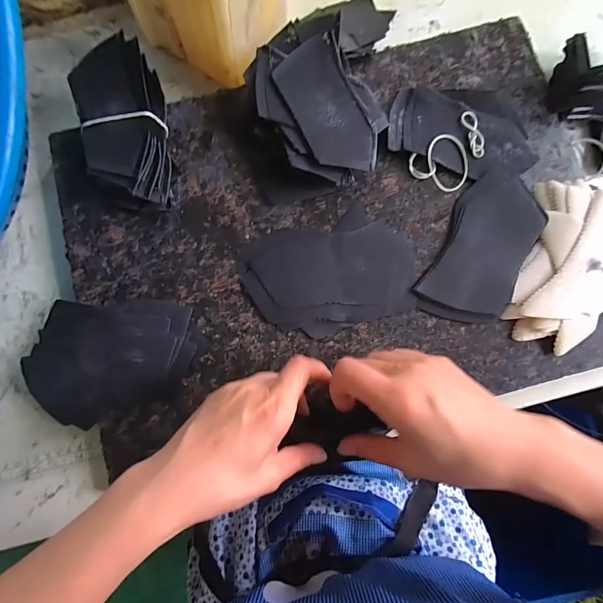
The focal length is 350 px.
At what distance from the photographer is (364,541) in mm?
349

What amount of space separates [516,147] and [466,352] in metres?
0.21

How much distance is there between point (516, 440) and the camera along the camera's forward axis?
0.21 metres

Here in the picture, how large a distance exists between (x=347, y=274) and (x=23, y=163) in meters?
0.32

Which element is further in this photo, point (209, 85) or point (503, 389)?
point (209, 85)

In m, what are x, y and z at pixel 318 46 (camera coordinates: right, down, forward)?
(0.016, -0.234, 0.322)

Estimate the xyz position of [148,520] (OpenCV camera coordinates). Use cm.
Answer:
(-8.9, 12.8, 20.5)

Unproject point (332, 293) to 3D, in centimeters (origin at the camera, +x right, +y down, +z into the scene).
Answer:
(2.9, -0.7, 32.2)

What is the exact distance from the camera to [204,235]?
338 mm

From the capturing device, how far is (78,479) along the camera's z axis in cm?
33.6

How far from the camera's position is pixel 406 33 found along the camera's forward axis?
1.279 feet

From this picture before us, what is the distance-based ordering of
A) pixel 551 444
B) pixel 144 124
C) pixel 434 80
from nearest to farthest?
pixel 551 444, pixel 144 124, pixel 434 80

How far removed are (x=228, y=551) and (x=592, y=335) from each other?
0.43 m

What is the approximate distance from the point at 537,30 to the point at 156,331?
1.698 ft

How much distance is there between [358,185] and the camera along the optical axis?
0.34 meters

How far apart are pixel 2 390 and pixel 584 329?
55.2 centimetres

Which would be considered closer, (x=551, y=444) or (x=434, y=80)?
(x=551, y=444)

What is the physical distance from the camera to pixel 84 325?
0.32 meters

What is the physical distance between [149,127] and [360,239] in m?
0.21

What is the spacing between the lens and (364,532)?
1.159 feet

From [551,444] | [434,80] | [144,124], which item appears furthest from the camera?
[434,80]

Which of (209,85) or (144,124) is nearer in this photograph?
(144,124)

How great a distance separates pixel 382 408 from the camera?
0.23 metres
